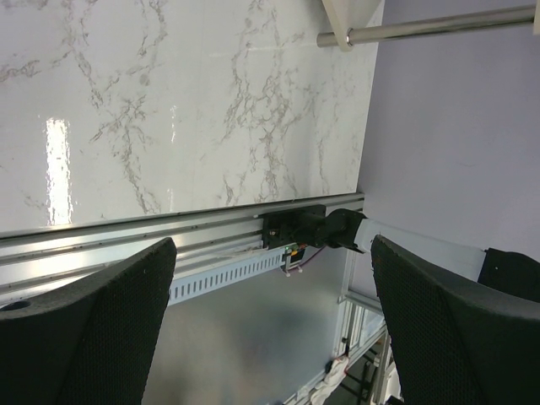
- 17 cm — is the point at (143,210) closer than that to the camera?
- No
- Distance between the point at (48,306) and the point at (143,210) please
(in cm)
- My estimate is 36.9 cm.
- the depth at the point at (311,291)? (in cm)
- 79.5 cm, roughly.
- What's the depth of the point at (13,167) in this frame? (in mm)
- That's 312 mm.
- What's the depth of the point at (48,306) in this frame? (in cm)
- Roughly 7.5 cm from the viewpoint.
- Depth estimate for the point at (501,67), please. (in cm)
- Maybe 67.9 cm.
